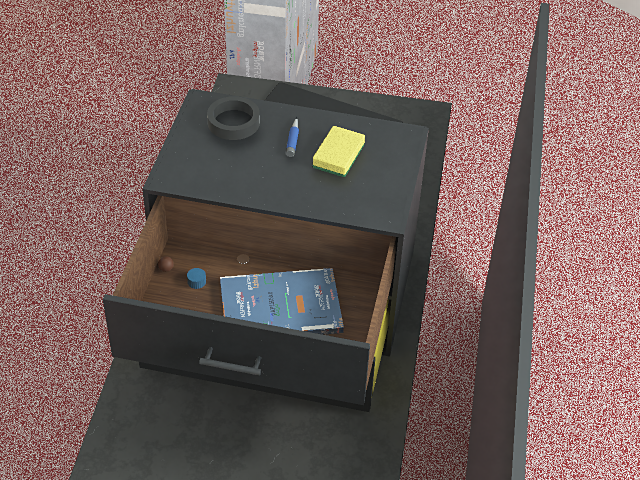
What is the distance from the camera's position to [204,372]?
2.026 metres

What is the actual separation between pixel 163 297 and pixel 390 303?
44.8cm

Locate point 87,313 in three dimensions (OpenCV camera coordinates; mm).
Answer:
(-657, 208, 3284)

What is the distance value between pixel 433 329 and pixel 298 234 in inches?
47.29

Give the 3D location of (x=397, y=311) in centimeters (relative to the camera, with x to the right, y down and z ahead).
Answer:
(15.2, 14.0, 228.0)

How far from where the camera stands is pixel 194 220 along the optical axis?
2197 millimetres

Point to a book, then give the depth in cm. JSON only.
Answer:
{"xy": [285, 300], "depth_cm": 213.0}

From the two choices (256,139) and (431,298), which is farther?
(431,298)

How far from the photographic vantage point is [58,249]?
11.322 ft

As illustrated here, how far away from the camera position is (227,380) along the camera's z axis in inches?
87.20

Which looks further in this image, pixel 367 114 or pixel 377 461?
pixel 367 114

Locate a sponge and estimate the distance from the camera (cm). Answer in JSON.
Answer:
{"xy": [338, 151], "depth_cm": 215.3}

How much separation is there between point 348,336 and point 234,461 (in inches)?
12.23

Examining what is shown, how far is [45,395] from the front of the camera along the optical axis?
3.085 meters

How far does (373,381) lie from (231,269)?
0.341 metres

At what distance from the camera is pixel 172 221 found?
87.11 inches

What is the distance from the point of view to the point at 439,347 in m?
3.234

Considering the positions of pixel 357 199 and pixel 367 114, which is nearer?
pixel 357 199

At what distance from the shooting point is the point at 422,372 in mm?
3173
